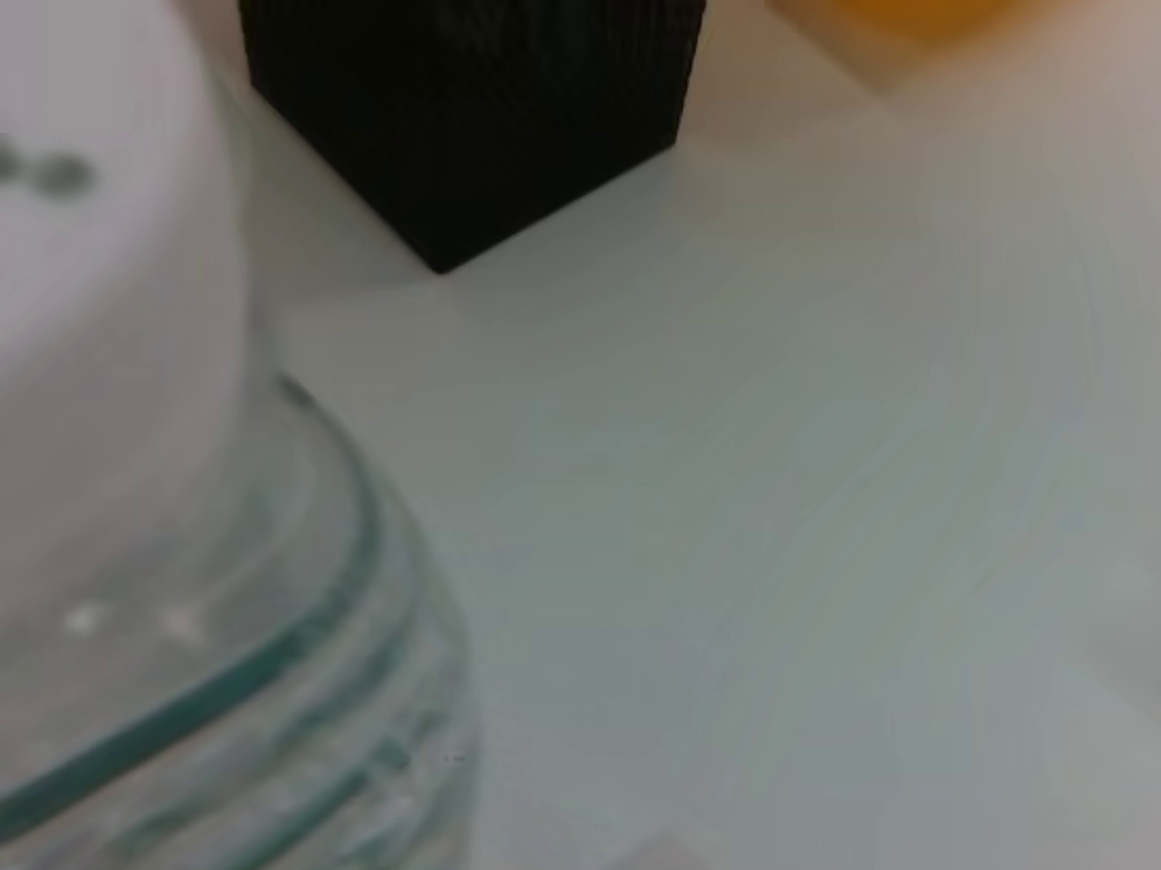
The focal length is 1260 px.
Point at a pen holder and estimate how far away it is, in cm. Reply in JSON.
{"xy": [476, 104], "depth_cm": 24.0}
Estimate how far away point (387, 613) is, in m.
0.232
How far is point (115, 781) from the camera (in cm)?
21.0
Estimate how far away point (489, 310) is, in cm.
27.0
